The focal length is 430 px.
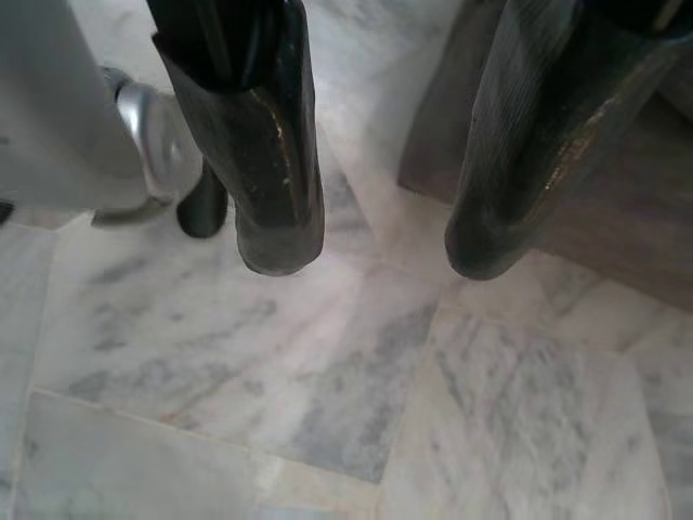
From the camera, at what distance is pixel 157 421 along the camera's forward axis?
1.908 ft

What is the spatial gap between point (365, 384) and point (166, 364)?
0.283m

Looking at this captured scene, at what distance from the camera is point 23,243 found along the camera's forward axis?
56.0 centimetres

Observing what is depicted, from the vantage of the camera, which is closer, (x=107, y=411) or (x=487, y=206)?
(x=487, y=206)

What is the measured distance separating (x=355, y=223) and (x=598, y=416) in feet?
1.722

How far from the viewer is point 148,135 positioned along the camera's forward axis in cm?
25.0

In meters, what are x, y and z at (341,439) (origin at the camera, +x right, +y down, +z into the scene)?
(-0.010, 0.255, 0.626)

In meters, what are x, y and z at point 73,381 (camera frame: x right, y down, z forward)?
(-0.367, 0.156, 0.566)

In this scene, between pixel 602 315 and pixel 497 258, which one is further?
pixel 602 315

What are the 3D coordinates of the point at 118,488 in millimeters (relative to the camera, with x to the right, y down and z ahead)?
(-310, 300, 572)

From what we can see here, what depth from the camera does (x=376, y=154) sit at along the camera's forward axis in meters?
0.637

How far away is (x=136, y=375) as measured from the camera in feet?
1.899

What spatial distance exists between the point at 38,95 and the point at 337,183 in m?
0.475

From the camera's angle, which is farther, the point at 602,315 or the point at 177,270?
the point at 602,315

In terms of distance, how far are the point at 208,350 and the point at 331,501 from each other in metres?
0.284

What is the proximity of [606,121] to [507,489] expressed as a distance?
757 mm

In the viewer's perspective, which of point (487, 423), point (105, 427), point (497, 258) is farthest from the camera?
point (487, 423)

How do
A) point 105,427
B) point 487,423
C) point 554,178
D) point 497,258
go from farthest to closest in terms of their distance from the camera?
point 487,423 → point 105,427 → point 497,258 → point 554,178

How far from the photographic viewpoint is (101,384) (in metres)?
0.571

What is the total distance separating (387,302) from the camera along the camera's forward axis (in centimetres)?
64.2

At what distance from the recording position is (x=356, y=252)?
24.96 inches

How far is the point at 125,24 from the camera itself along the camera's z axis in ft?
1.872
